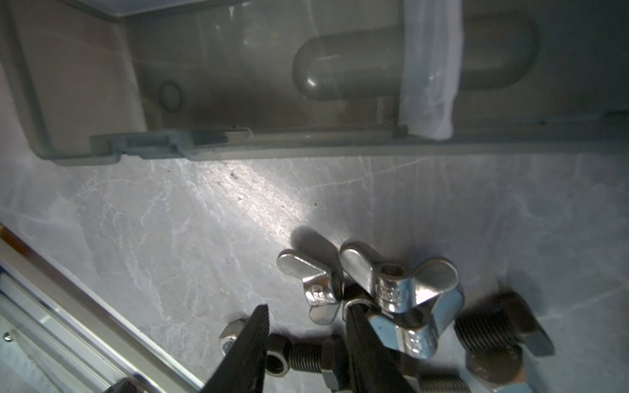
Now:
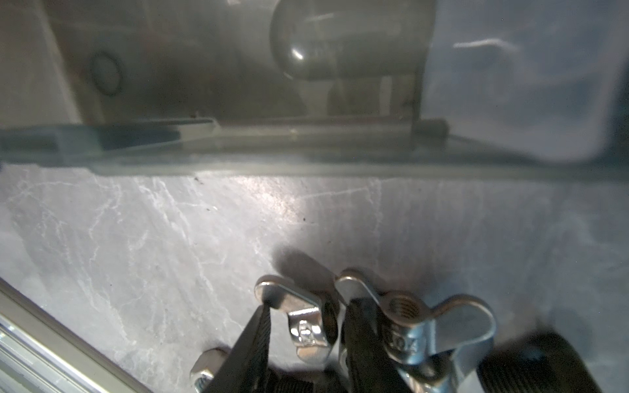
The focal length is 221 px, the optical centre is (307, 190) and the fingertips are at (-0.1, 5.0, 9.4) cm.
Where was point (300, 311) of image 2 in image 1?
[313, 277]
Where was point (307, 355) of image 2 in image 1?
[317, 317]
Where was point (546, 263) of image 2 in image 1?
[500, 234]
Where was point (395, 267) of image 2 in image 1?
[386, 240]
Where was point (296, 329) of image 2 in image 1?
[310, 292]
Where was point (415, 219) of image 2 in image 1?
[400, 202]
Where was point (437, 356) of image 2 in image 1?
[419, 310]
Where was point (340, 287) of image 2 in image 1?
[343, 258]
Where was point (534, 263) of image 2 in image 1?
[490, 234]
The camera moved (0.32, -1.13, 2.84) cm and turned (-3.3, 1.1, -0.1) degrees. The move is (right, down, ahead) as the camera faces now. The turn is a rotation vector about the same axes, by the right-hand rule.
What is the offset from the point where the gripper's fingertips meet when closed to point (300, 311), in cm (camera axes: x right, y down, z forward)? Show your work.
Same point in image 1: (313, 277)
Lens distortion: small
With the camera's turn undone = (313, 277) rotated by (3.3, -1.1, 0.1) degrees = (309, 263)
Shift in y = 263 − 311 = -48 px
Pixels from centre = 263 − 190 = 73 px
Depth = (focal length × move down − pixels from centre × move ahead) ÷ shift = (221 × (-1.13) − 73 × 2.84) ÷ (-48) = (-249.73 − 207.32) ÷ (-48) = -457.05 ÷ (-48) = 9.5 cm
Right of the camera ≈ -0.3 cm
Down from the camera ≈ 4.9 cm
Offset = (right, down, depth) − fingertips = (-0.3, 4.9, 9.5) − (-0.1, 5.0, 9.4) = (-0.2, -0.1, 0.1) cm
Between the fingers? yes
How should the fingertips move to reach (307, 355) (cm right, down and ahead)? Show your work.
Same point in image 1: (317, 317)
Lens distortion: small
With the camera's turn undone = (317, 317) rotated by (3.3, -1.1, 0.1) degrees = (312, 301)
Shift in y = 301 − 355 = -54 px
Pixels from centre = 301 − 190 = 111 px
Depth = (focal length × move down − pixels from centre × move ahead) ÷ shift = (221 × (-1.13) − 111 × 2.84) ÷ (-54) = (-249.73 − 315.24) ÷ (-54) = -564.97 ÷ (-54) = 10.5 cm
Right of the camera ≈ 0.0 cm
Down from the camera ≈ 7.3 cm
Offset = (right, down, depth) − fingertips = (0.0, 7.3, 10.5) − (-0.1, 5.0, 9.4) = (0.1, 2.3, 1.1) cm
Between the fingers? no
